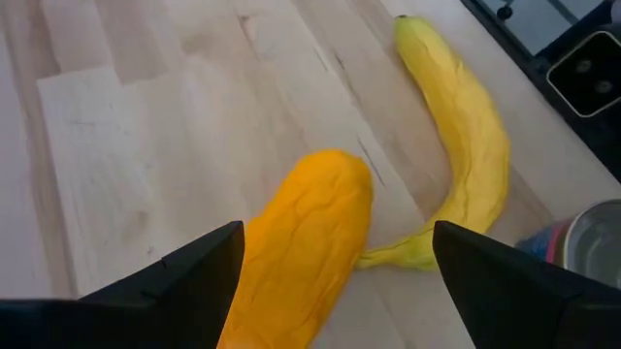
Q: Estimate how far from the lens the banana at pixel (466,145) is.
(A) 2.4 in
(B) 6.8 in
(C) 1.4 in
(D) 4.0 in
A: B
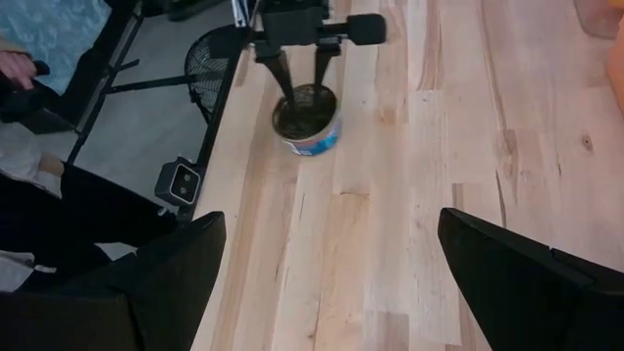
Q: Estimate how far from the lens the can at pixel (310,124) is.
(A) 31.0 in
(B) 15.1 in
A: B
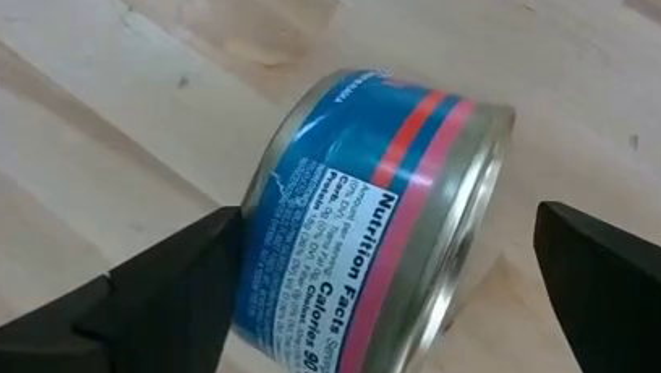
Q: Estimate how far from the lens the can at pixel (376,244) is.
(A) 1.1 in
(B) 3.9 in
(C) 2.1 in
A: B
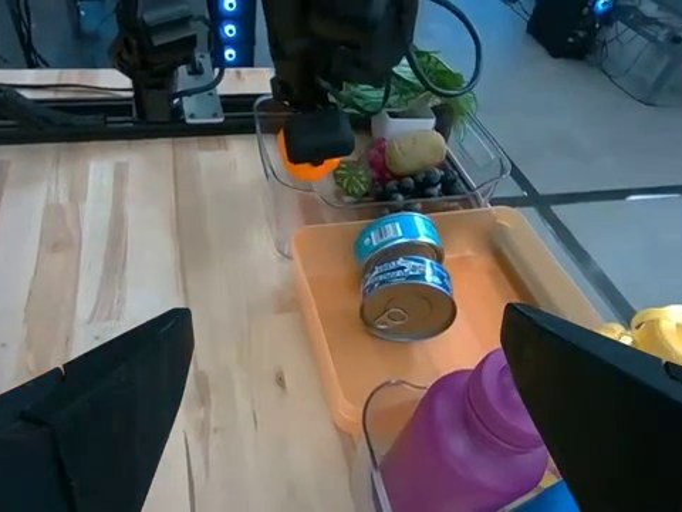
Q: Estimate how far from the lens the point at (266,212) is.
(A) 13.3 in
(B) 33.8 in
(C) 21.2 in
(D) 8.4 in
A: C
